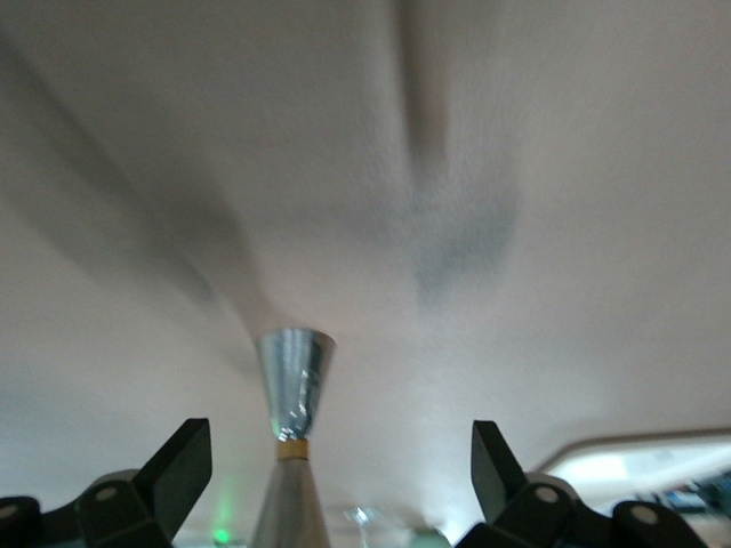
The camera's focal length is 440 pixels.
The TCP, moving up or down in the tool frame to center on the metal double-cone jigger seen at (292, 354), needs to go 2.2 cm up.
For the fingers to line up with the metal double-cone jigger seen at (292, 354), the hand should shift 2.6 cm to the left.
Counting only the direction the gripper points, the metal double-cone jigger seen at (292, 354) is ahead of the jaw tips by 4.8 cm.
